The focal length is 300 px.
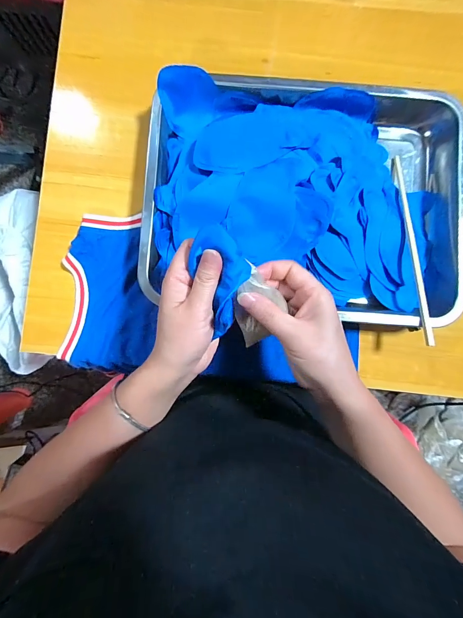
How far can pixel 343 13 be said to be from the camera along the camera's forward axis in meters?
0.40

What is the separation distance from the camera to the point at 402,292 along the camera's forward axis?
1.157 ft

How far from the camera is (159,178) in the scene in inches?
13.13

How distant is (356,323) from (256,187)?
201 mm

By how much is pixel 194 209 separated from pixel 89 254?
0.14m

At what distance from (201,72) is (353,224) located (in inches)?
9.53

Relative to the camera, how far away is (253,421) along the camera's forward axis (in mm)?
321

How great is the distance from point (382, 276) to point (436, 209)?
112 mm

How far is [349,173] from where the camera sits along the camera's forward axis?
1.099 ft

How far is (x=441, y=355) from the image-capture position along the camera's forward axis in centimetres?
37.6

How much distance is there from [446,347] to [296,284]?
250 millimetres

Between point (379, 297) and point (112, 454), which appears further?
point (379, 297)

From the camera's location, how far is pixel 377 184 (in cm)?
35.1

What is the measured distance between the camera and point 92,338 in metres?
0.36

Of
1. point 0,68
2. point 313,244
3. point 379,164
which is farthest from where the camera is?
point 0,68

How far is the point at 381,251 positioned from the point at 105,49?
17.45 inches

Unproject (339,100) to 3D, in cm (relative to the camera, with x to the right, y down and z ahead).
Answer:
(12.8, -24.7, 34.6)

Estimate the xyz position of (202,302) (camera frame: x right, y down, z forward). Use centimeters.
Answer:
(-2.3, -0.6, 24.3)

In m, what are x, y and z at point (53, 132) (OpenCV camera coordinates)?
(-0.228, -0.226, 0.370)

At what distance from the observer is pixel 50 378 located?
86.5 cm

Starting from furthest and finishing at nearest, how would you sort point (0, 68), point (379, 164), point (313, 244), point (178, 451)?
point (0, 68) → point (379, 164) → point (313, 244) → point (178, 451)

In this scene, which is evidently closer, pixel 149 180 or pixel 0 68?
pixel 149 180
